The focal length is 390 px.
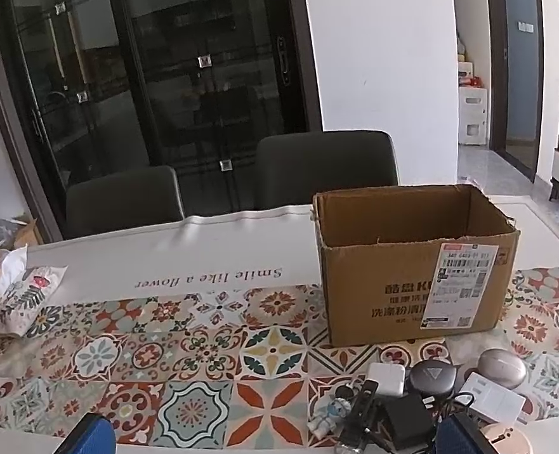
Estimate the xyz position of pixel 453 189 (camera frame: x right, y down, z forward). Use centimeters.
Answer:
(24.6, -6.1, 52.0)

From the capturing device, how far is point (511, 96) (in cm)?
315.2

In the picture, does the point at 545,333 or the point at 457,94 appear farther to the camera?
the point at 457,94

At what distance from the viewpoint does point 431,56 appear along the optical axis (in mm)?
1435

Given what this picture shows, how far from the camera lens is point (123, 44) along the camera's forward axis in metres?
1.550

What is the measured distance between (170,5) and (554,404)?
1.834 metres

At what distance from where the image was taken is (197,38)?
61.30 inches

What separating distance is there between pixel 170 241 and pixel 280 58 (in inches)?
42.46

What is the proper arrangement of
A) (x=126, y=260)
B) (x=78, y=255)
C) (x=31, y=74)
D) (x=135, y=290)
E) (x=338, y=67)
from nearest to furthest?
(x=135, y=290)
(x=126, y=260)
(x=78, y=255)
(x=338, y=67)
(x=31, y=74)

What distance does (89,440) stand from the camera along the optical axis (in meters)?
0.083

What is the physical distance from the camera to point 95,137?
1814 millimetres

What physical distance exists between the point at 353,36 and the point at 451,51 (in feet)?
1.361

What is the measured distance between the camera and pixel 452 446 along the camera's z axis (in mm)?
88

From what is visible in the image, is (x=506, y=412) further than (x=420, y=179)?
No

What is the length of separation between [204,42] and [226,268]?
127.8 centimetres

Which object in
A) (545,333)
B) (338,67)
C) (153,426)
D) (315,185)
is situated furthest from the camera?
(338,67)

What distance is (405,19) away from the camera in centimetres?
137.5

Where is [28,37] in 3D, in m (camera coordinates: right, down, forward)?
(-1.260, -1.067, 1.551)

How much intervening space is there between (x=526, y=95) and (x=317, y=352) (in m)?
3.818

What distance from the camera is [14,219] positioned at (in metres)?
1.847

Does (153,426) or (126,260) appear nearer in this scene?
(153,426)

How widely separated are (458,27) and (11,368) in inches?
182.78

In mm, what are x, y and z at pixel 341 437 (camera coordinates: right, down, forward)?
(62, 203, 337)
